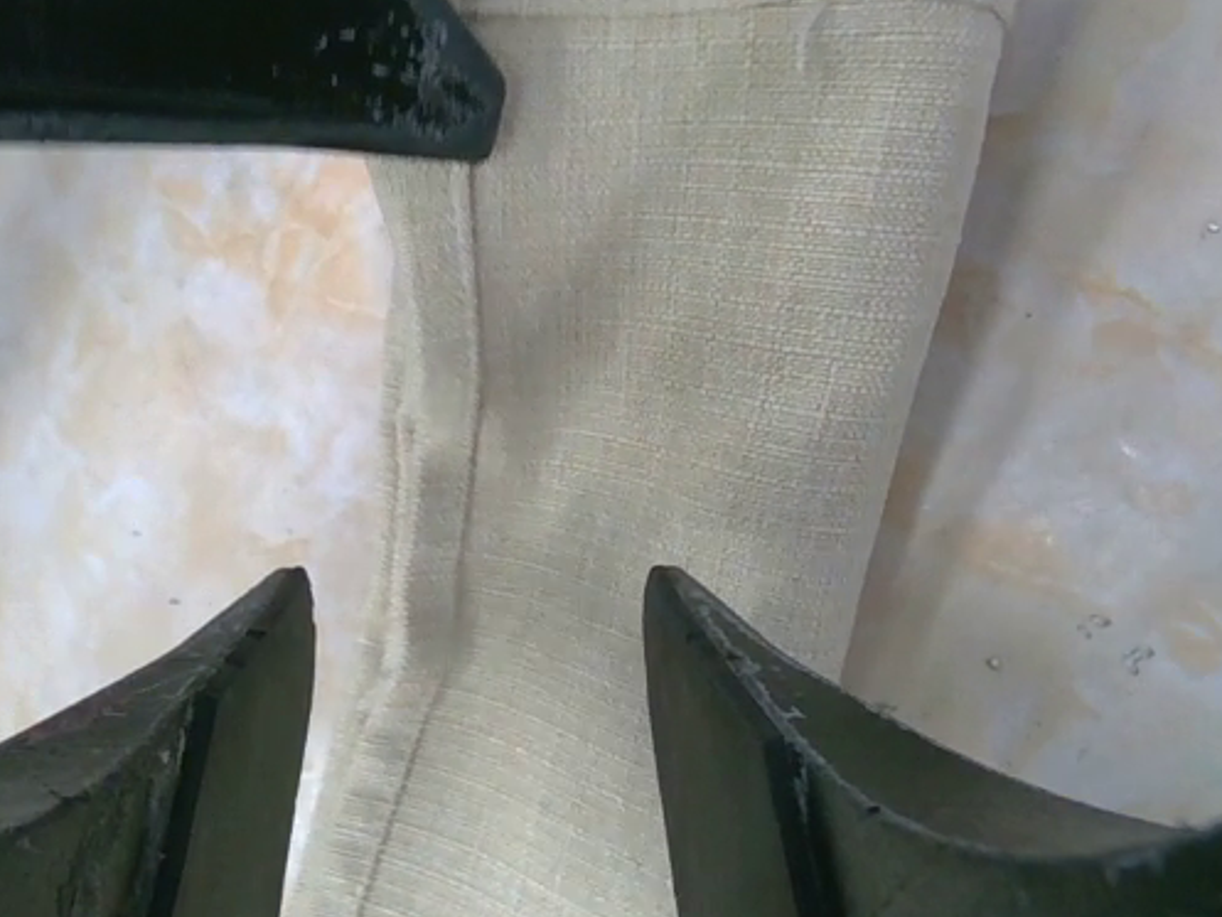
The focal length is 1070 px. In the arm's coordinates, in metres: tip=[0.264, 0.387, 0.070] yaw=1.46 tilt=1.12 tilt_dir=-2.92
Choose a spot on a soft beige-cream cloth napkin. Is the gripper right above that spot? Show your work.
Soft beige-cream cloth napkin: pixel (670, 281)
Going straight down, the gripper lands at: (596, 595)
Offset right in the image ≈ 0.020 m
Offset up in the image ≈ 0.046 m
Image right, in the arm's axes = (cos(yaw), sin(yaw)) = (cos(1.46), sin(1.46)) = (0.111, 0.994)
Image up, in the arm's axes = (-sin(yaw), cos(yaw)) = (-0.994, 0.111)
Move = offset right × image right + offset up × image up = 0.020 × (0.111, 0.994) + 0.046 × (-0.994, 0.111) = (-0.044, 0.025) m
Target = tip + move = (0.264, 0.387) + (-0.044, 0.025) = (0.220, 0.412) m
Length of the move = √((-0.044)² + 0.025²) = 0.051 m
Lined up (within 0.02 m)? 0.051 ≥ 0.02, so no
